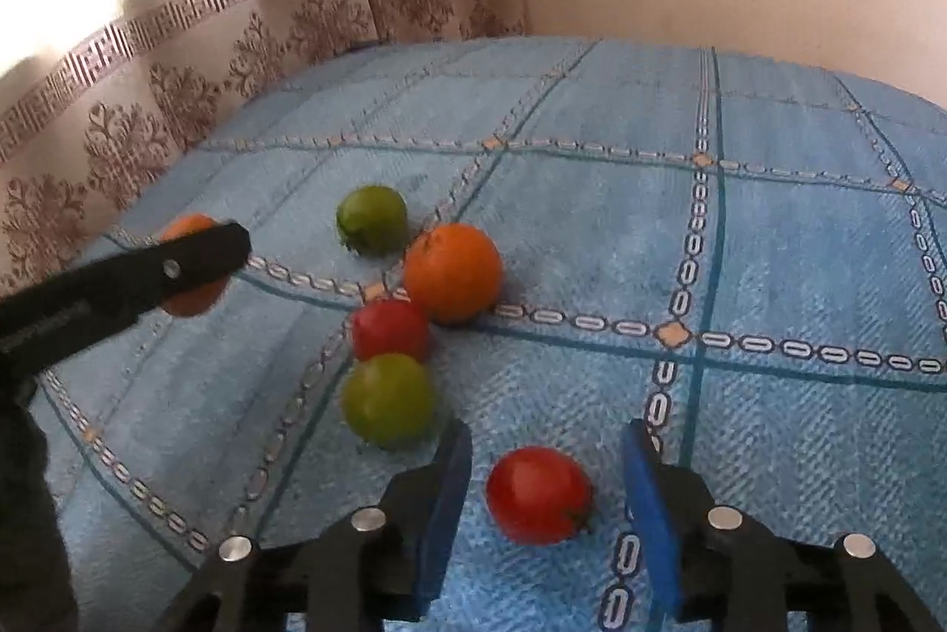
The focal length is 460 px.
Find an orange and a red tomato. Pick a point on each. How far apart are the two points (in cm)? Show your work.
Orange: at (454, 265), depth ~ 16.1 cm
Red tomato: at (537, 494), depth ~ 10.4 cm
Difference in the image plane ~ 6.8 cm
Depth difference = 16.1 - 10.4 = 5.7 cm
Straight-line distance = sqrt(difference in the image plane**2 + depth difference**2) = sqrt(6.8**2 + 5.7**2) = 8.9 cm
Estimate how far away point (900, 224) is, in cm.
18.4
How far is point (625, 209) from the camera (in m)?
0.215
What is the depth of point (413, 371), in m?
0.137
